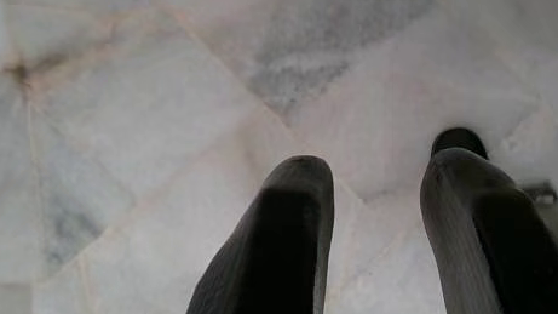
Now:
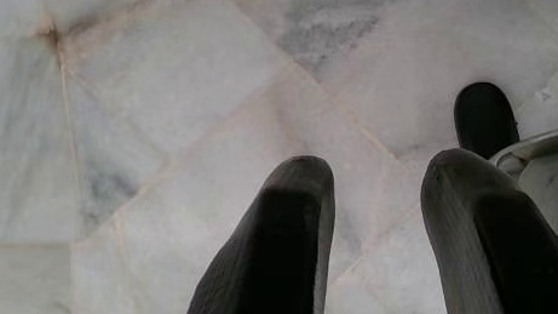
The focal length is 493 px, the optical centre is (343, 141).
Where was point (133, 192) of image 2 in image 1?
[99, 232]
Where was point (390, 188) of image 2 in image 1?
[358, 233]
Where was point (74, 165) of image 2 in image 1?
[38, 203]
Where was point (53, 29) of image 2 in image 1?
[21, 65]
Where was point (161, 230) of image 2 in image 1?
[126, 272]
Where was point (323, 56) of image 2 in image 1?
[293, 99]
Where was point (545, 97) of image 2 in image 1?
[511, 146]
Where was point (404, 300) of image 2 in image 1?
out of view
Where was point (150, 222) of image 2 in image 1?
[115, 263]
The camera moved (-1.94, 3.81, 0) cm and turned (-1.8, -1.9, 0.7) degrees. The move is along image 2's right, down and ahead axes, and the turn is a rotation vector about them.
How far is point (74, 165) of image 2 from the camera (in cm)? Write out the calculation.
In image 1: (38, 203)
Lens distortion: small
With the camera's turn undone = (38, 203) rotated by (1.8, 1.9, -0.7) degrees = (62, 190)
Shift in y = 190 - 165 = 25 px
Pixels from centre = 190 - 141 = 49 px
Depth = (focal length * move down - pixels from centre * move ahead) / shift = (493 * 3.81 - 49 * 0) / 25 = (1878.33 - 0) / 25 = 1878.33 / 25 = 75.1 cm
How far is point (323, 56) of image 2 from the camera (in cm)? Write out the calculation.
In image 1: (293, 99)
Lens distortion: small
With the camera's turn undone = (293, 99) rotated by (1.8, 1.9, -0.7) degrees = (309, 84)
Shift in y = 84 - 56 = 28 px
Pixels from centre = 84 - 141 = -57 px
Depth = (focal length * move down - pixels from centre * move ahead) / shift = (493 * 3.81 - (-57) * 0) / 28 = (1878.33 - 0) / 28 = 1878.33 / 28 = 67.1 cm
